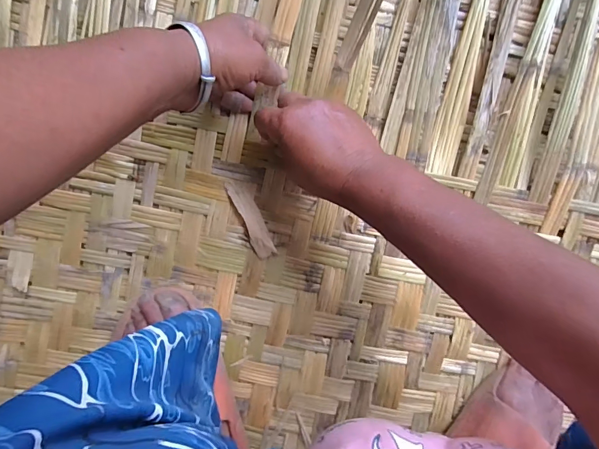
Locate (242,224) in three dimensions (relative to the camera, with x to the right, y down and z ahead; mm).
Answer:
(-59, 0, 402)

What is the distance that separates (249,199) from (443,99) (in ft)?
0.74

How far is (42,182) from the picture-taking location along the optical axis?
19.2 centimetres

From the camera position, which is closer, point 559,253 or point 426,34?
point 559,253

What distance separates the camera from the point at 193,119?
383 millimetres

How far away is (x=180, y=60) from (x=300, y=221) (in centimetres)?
20.0

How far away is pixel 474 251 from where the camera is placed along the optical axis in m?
0.23

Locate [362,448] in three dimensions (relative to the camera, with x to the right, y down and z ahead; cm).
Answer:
(3.1, 11.1, 19.1)

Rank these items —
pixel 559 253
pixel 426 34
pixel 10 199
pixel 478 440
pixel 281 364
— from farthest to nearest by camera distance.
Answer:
pixel 281 364, pixel 426 34, pixel 478 440, pixel 559 253, pixel 10 199

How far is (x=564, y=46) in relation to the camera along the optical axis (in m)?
0.38

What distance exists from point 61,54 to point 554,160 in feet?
1.39

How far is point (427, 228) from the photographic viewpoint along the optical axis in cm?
25.1

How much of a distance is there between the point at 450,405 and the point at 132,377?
1.260ft

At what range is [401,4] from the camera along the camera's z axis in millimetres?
378

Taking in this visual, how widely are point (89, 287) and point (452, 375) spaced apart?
15.97 inches

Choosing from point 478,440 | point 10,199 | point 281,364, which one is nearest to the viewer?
point 10,199

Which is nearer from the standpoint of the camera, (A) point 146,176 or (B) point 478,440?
(B) point 478,440

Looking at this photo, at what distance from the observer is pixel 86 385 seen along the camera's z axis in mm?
140

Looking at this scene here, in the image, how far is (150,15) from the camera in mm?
360

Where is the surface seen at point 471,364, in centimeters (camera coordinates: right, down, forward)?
(19.4, 15.8, 43.2)

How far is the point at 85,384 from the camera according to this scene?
0.14m

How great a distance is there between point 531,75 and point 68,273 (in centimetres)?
50.0

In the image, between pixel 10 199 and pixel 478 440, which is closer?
pixel 10 199
